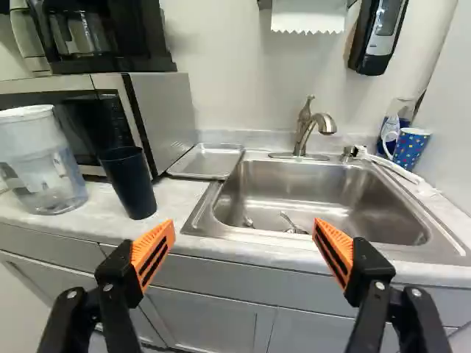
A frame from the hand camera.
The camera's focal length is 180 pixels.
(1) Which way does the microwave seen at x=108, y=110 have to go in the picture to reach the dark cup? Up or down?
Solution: down
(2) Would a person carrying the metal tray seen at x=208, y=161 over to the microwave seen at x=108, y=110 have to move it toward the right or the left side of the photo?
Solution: left
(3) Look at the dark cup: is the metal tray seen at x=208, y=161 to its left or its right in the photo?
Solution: right
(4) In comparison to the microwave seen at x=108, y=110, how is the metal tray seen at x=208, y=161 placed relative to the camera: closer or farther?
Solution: farther
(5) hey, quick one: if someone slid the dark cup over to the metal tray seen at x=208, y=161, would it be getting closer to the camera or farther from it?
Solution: farther
